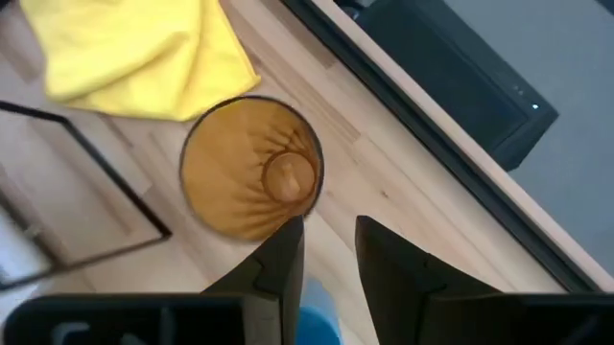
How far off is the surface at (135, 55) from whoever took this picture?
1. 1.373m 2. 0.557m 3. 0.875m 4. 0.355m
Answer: 4.
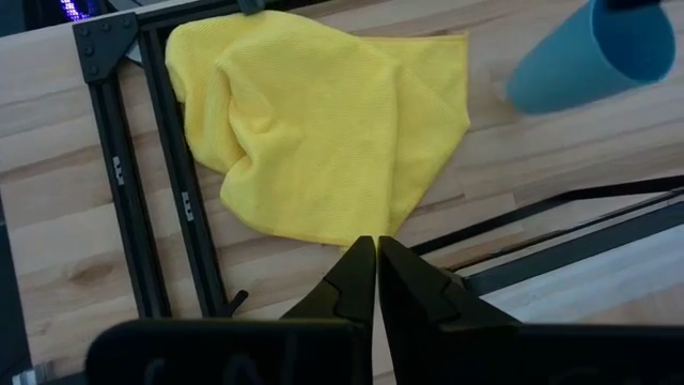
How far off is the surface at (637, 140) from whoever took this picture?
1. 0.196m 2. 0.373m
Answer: 2.
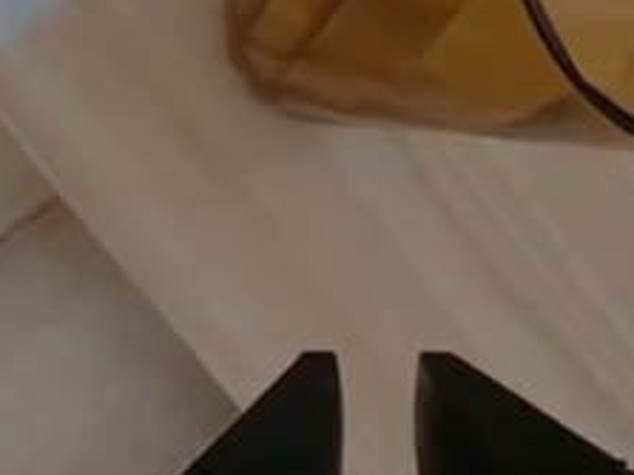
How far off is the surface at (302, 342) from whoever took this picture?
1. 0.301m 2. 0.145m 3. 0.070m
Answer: 1.
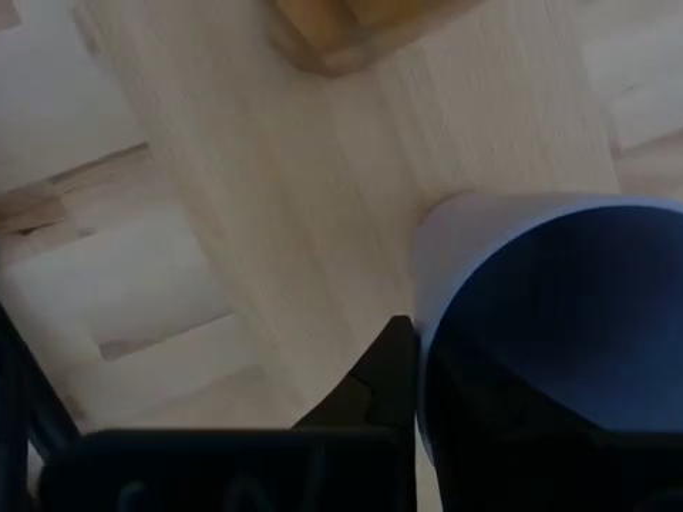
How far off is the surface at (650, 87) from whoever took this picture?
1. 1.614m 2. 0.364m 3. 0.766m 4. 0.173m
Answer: 2.
